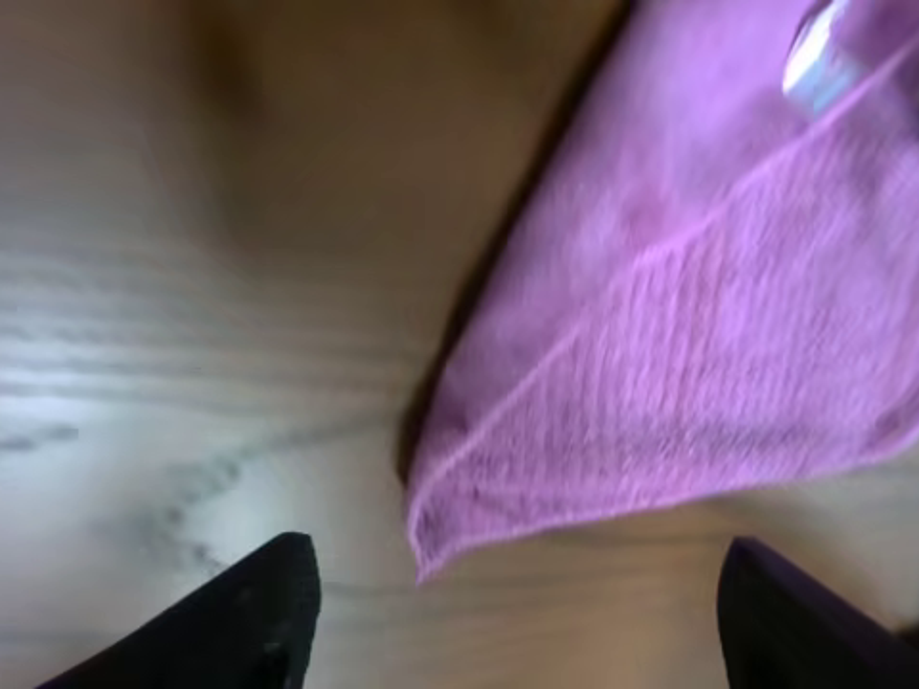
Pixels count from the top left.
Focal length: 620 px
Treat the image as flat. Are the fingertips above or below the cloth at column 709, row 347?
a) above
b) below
b
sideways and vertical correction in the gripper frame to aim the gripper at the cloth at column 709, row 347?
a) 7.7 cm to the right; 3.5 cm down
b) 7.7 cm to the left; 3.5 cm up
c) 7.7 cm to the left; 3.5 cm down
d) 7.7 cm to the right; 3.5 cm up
a
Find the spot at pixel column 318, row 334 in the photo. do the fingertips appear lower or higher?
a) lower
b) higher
a
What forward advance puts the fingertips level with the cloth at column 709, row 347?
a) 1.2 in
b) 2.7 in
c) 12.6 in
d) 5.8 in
d
